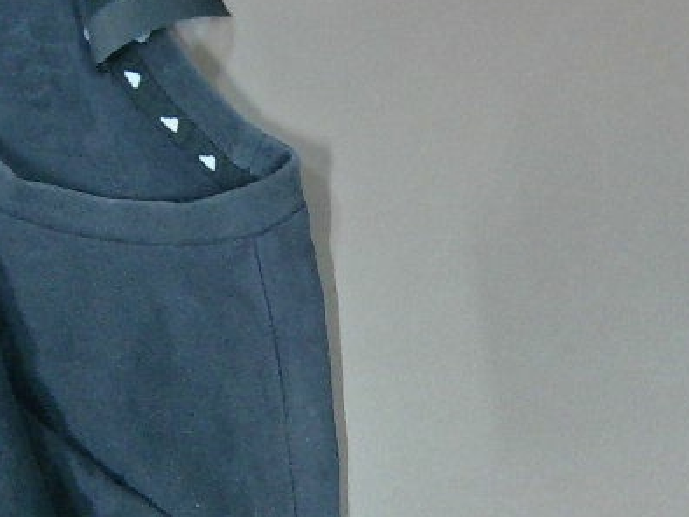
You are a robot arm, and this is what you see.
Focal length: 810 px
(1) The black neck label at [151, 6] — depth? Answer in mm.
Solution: That's 280 mm.
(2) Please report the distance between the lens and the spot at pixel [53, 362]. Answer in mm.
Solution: I'd say 266 mm.
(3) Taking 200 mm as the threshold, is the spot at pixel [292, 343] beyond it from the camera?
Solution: Yep
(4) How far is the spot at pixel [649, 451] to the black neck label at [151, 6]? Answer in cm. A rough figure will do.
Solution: ~22 cm
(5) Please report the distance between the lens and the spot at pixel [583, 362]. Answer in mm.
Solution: Looks like 270 mm.
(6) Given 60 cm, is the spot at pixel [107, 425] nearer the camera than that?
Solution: Yep
